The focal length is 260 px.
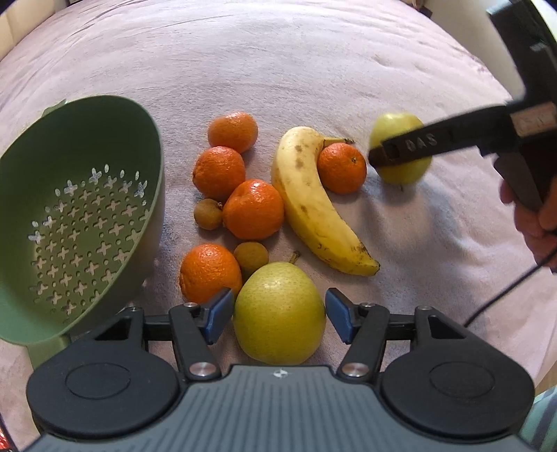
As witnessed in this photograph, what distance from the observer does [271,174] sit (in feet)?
0.70

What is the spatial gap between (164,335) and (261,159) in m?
0.19

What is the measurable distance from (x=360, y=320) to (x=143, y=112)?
0.18 meters

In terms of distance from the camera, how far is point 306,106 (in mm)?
277

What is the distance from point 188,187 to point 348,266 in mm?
152

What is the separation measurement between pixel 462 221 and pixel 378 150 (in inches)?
5.43

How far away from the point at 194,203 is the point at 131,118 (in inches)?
3.60

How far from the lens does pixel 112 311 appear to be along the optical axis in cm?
11.3

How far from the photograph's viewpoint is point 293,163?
19.9 centimetres

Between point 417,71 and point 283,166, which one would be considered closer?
point 283,166

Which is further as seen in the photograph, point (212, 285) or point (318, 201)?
point (318, 201)

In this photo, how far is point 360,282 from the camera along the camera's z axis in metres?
0.20

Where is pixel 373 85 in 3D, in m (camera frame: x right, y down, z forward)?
(0.136, -0.215, 0.319)

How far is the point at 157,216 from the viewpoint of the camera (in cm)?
13.0

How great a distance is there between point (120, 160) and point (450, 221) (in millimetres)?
334

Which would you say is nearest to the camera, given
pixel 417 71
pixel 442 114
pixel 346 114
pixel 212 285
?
pixel 212 285

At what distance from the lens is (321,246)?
7.32 inches

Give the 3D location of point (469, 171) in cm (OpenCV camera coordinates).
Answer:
(25.2, -8.1, 27.4)

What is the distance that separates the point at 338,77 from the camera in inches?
12.42

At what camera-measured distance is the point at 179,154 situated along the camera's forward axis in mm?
231

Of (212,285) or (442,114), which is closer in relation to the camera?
(212,285)

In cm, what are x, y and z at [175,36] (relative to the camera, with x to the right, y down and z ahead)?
(-19.1, -35.8, 34.4)

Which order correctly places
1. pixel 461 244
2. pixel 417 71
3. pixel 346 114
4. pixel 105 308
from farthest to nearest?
1. pixel 417 71
2. pixel 346 114
3. pixel 461 244
4. pixel 105 308
